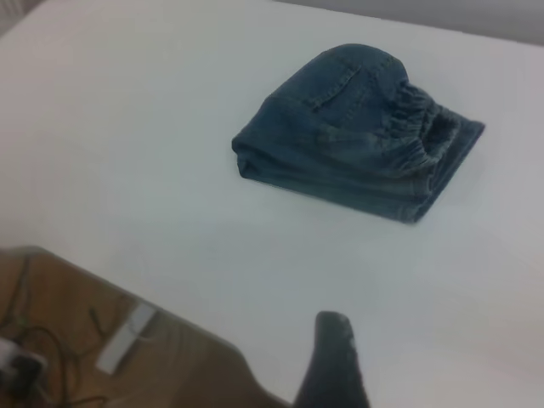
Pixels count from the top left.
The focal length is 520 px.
Question: What's the minimum gripper opening that fits around the white power strip seen at 129,331? In millimetres, please.
Answer: About 26 millimetres

